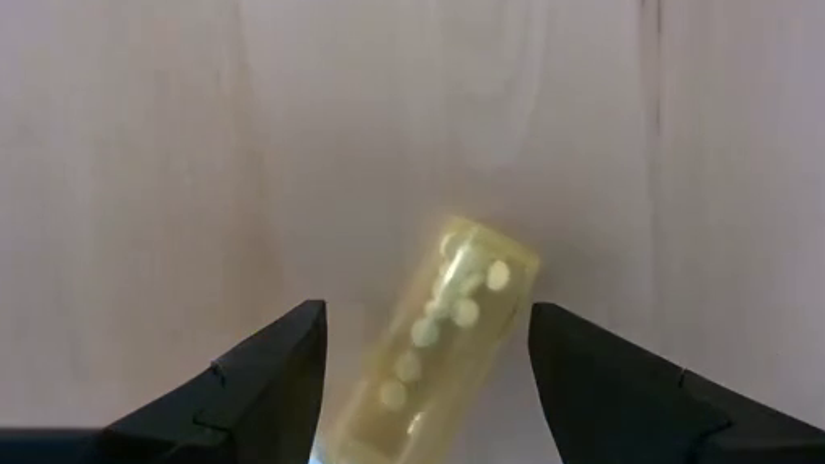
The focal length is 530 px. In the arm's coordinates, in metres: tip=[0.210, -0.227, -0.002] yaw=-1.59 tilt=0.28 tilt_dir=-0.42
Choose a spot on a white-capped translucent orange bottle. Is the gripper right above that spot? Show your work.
White-capped translucent orange bottle: at (381, 445)
Going straight down, the gripper lands at: (437, 325)
Error right in the image: about -0.012 m
Error up in the image: about -0.025 m
Image right, in the arm's axes = (cos(yaw), sin(yaw)) = (cos(-1.59), sin(-1.59)) = (-0.019, -1.000)
Image up, in the arm's axes = (-sin(yaw), cos(yaw)) = (1.000, -0.019)
Move = error right * image right + error up * image up = -0.012 * (-0.019, -1.000) + (-0.025) * (1.000, -0.019) = (-0.025, 0.012) m
New position = tip + move = (0.210, -0.227) + (-0.025, 0.012) = (0.185, -0.215) m
Distance to move = sqrt((-0.025)^2 + 0.012^2) = 0.028 m
Lined up (within 0.02 m)? 0.028 >= 0.02, so no
